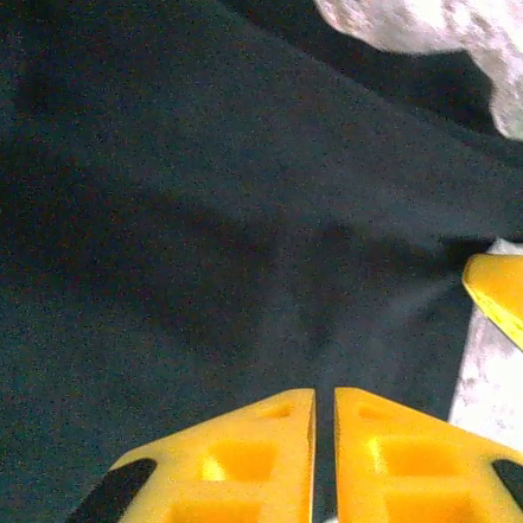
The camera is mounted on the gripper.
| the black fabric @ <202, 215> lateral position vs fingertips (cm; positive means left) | +4 |
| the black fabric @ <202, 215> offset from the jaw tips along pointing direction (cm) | 9 |
